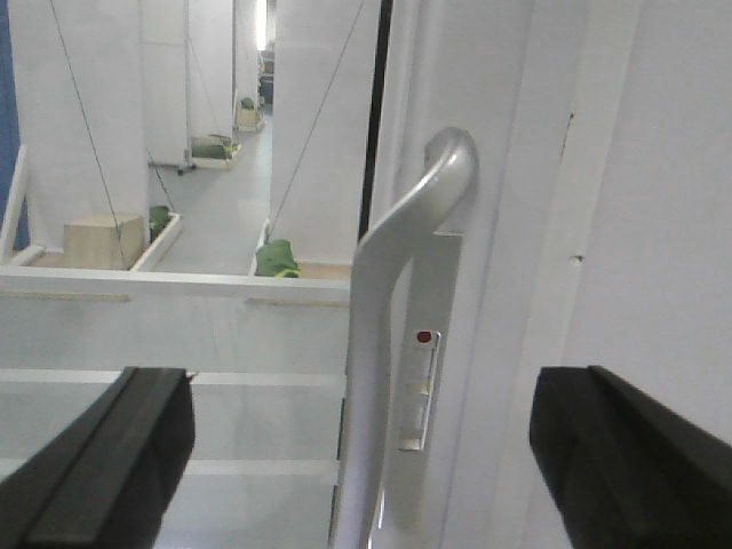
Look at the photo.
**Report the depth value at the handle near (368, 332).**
roughly 29.1 cm

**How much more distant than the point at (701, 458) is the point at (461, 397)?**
roughly 29.2 cm

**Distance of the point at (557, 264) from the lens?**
roughly 35.0 cm

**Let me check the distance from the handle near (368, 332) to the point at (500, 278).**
roughly 9.9 cm

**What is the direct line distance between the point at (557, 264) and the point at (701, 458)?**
roughly 27.8 cm

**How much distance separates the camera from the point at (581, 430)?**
roughly 9.6 cm

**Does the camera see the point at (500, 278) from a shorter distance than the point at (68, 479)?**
no

